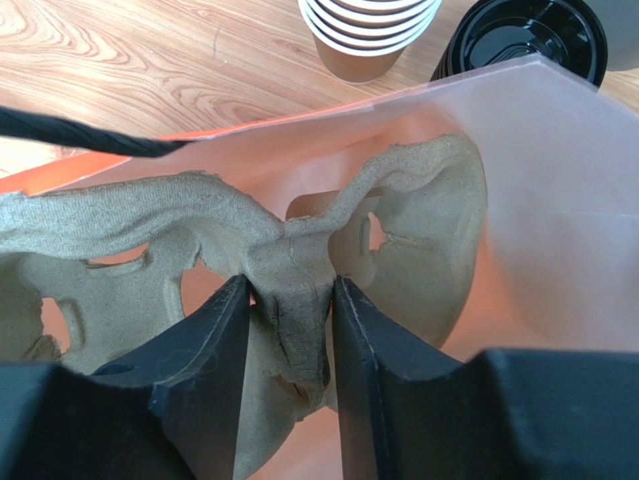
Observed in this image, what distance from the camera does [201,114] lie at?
357 mm

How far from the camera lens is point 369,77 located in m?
0.343

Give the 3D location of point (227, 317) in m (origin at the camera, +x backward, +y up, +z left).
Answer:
(-0.105, -0.019, 0.023)

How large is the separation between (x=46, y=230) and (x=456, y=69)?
0.844ft

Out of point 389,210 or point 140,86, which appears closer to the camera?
point 389,210

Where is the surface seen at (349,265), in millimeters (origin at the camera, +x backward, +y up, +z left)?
(-157, -9, -11)

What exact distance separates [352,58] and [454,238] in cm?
17.6

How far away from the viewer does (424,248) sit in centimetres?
16.4

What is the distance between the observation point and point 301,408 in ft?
0.452

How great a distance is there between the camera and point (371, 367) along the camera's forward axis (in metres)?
0.076

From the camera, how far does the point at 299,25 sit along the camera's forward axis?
14.04 inches

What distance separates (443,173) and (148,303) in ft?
0.367

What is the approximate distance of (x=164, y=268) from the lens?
5.62 inches

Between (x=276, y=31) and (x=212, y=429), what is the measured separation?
13.53 inches

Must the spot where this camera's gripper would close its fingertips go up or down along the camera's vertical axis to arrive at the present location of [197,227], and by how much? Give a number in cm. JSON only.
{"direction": "up", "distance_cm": 2.0}

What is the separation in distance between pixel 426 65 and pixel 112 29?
10.64 inches

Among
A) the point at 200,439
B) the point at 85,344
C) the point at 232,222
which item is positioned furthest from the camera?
the point at 85,344

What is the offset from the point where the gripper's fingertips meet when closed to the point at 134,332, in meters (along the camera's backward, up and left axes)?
(-0.001, -0.017, 0.055)

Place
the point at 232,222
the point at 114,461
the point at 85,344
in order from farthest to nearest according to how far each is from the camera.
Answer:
the point at 85,344 > the point at 232,222 > the point at 114,461

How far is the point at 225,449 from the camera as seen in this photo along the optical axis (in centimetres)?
10.7

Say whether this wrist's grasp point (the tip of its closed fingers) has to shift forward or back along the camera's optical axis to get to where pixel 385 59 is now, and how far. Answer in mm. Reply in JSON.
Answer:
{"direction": "forward", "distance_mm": 154}

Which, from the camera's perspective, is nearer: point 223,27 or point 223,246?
point 223,246

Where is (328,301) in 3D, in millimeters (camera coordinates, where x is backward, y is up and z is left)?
(-131, -19, -2)

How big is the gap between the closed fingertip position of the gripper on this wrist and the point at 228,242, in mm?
29

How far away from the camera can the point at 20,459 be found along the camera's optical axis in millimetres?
31

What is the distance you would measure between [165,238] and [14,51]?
355 millimetres

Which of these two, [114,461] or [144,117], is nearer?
[114,461]
